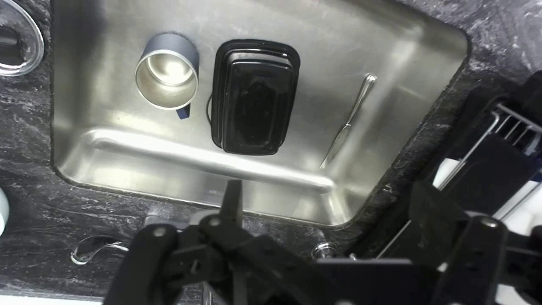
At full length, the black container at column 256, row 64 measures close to 21.0 centimetres.
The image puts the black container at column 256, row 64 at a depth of 48.8 centimetres.
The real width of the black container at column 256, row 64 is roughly 14.4 centimetres.
